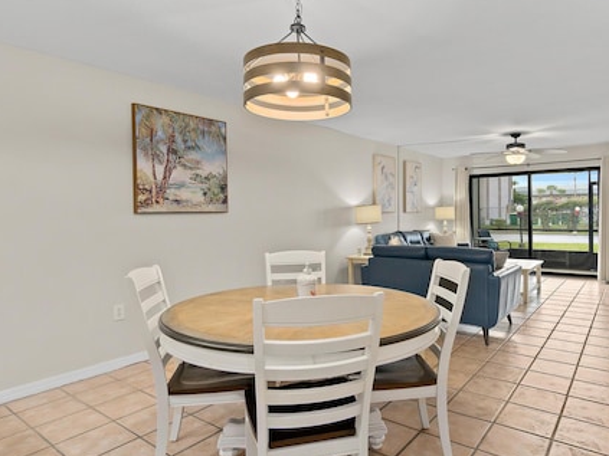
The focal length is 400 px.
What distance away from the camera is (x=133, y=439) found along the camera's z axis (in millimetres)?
2308

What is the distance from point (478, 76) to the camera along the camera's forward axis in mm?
3125

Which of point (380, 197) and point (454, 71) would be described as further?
point (380, 197)

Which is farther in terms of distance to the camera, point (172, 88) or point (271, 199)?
point (271, 199)

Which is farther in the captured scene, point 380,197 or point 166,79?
point 380,197

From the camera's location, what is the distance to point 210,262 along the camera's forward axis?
391 centimetres

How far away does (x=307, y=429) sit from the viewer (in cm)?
151

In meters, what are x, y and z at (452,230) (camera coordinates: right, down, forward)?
(3.04, 0.05, 7.79)

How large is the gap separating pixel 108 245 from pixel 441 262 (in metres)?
2.49

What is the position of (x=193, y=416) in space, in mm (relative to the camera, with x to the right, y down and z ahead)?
(-631, 1108, 2512)

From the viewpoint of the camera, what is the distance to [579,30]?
222 cm

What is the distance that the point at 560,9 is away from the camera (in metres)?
1.99

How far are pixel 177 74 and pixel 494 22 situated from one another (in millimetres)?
2375

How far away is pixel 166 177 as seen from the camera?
3559 millimetres

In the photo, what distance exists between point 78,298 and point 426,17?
303cm

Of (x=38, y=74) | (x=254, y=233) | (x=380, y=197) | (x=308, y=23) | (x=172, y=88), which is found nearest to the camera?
(x=308, y=23)

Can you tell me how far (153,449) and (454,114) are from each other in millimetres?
4099

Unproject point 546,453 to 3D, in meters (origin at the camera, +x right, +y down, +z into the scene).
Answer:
(1.18, 1.10, 1.83)

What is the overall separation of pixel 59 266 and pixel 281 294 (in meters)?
1.70

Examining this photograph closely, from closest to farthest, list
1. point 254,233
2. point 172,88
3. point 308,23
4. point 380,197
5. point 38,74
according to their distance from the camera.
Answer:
point 308,23
point 38,74
point 172,88
point 254,233
point 380,197

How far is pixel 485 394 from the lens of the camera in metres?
2.46

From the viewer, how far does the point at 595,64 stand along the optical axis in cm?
273

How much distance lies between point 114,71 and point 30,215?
3.99 feet
